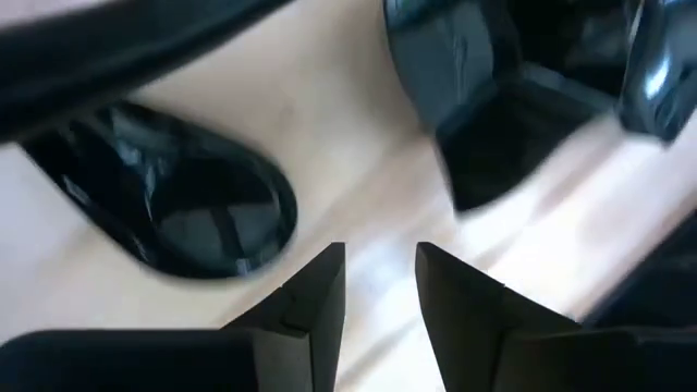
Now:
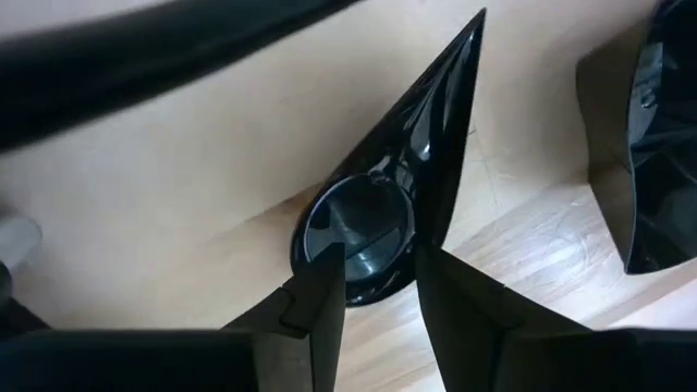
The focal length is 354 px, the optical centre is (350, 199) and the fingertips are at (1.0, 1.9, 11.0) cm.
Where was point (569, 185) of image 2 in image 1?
[411, 143]
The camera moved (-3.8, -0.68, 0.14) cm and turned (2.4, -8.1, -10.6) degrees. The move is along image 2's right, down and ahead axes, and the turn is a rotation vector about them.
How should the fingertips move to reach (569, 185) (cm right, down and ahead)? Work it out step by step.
Same point in image 1: (411, 143)
Lens distortion: small
With the camera's turn undone = (411, 143) rotated by (-2.4, 8.1, 10.6) degrees = (472, 174)
Shift in x = 472 - 569 = -97 px
Pixels from centre = 472 - 350 = 122 px
Depth = (focal length * move right - pixels from centre * move ahead) / shift = (354 * (-3.8) - 122 * 0.14) / (-97) = (-1345.2 - 17.08) / (-97) = -1362.28 / (-97) = 14.0 cm
Right of the camera = (x - centre x) * depth / focal length = (569 - 350) * 14.0 / 354 = 8.7 cm
Down from the camera = (y - centre y) * depth / focal length = (185 - 199) * 14.0 / 354 = -0.6 cm
From the fingertips = (right, down, depth) - fingertips = (8.7, -0.6, 14.0) - (1.0, 1.9, 11.0) = (7.7, -2.5, 3.0) cm
If I closed now, would that point be between the fingertips? no
